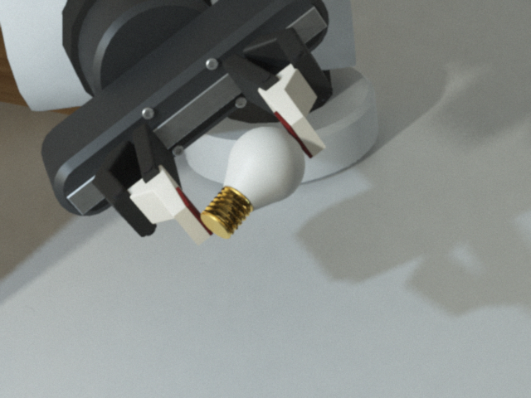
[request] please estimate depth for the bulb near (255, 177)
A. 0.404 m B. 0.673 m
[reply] A
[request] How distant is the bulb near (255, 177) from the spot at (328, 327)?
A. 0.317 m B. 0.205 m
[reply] B
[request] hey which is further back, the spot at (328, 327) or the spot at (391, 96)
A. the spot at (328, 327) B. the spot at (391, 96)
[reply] B
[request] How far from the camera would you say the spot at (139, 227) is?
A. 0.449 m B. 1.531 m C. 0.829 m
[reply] A
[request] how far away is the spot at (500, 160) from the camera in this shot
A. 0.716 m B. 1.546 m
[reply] A
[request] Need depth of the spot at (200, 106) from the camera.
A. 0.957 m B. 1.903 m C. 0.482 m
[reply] C
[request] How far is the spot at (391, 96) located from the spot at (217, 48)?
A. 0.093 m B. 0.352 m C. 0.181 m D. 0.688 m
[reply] B
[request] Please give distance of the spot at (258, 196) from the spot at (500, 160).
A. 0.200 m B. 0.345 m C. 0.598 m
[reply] B
